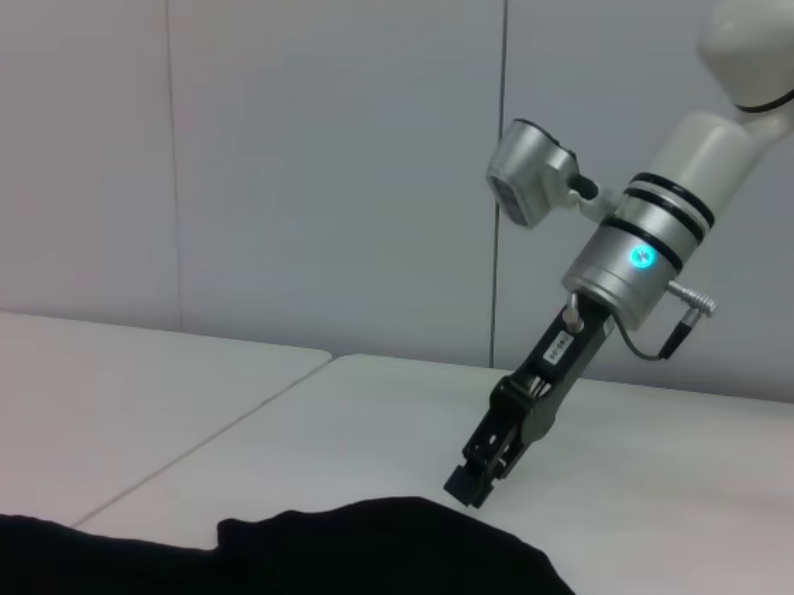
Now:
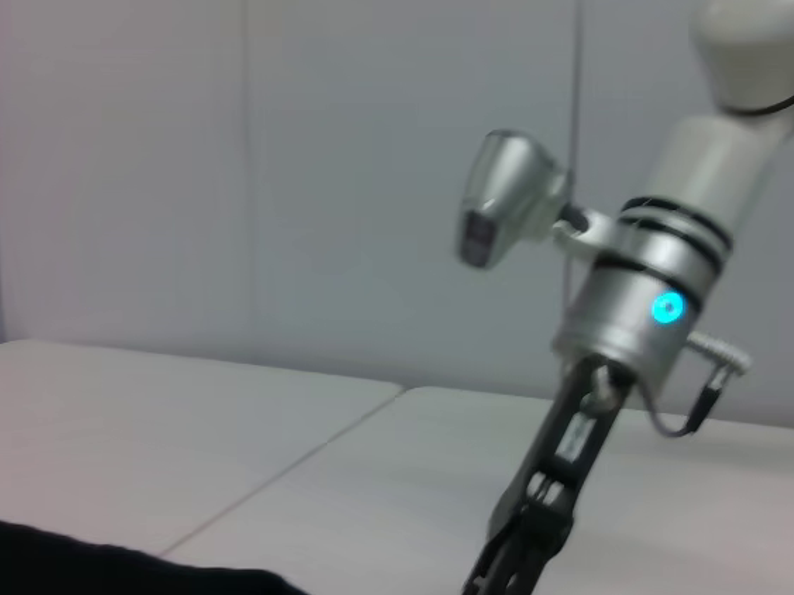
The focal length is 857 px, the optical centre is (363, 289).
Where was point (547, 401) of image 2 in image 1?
[484, 368]
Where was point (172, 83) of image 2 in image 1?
[96, 38]
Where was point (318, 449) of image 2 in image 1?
[245, 416]
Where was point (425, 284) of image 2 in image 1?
[358, 250]
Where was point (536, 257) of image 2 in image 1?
[469, 223]
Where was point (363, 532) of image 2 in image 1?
[287, 498]
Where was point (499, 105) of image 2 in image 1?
[434, 68]
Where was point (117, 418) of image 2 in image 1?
[37, 385]
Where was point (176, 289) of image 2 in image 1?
[102, 254]
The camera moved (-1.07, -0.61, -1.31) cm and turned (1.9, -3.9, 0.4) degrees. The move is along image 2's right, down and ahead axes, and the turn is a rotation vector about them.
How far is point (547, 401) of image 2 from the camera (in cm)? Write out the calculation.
In image 1: (484, 368)
Lens distortion: small
Corrected for the turn = (484, 368) rotated by (-1.9, 3.9, -0.4) degrees = (545, 397)
Shift in y = 397 - 401 = -4 px, too small to triangulate
Depth ≈ 89.3 cm
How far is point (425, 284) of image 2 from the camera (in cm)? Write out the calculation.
In image 1: (358, 250)
Lens distortion: small
Corrected for the turn = (358, 250) rotated by (-1.9, 3.9, -0.4) degrees = (416, 278)
Shift in x = 416 - 425 = -9 px, too small to triangulate
Depth ≈ 94.7 cm
